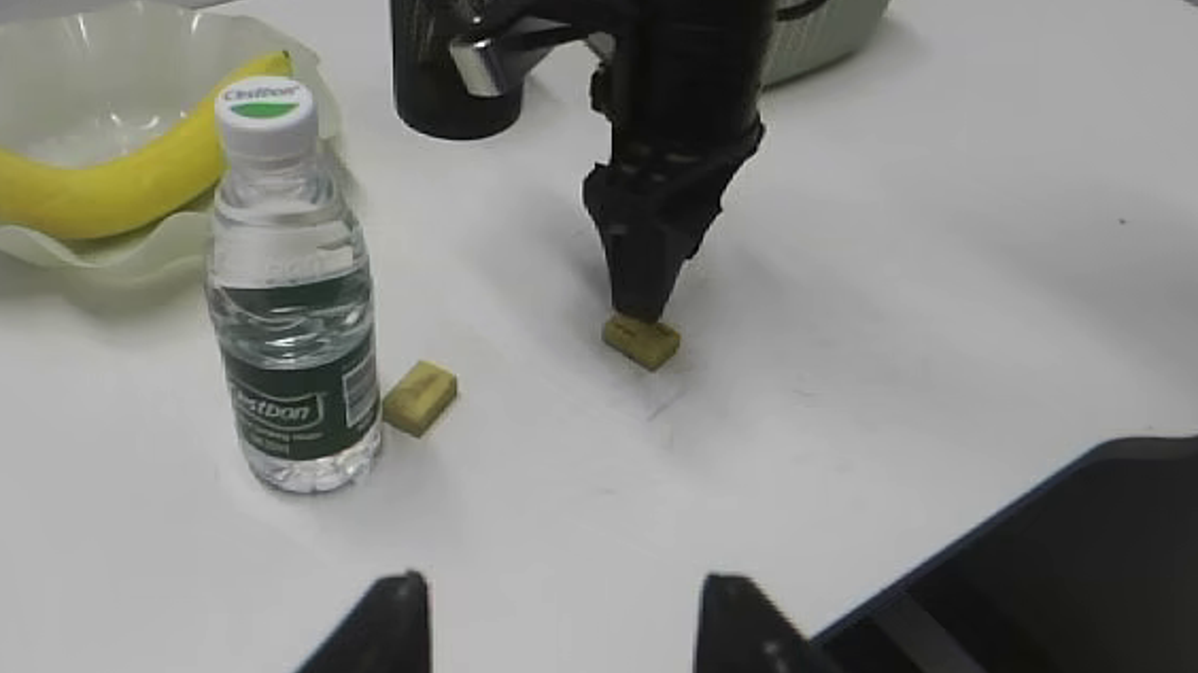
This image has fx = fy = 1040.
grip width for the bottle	57 millimeters
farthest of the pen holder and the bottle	The pen holder
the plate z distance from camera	480 millimeters
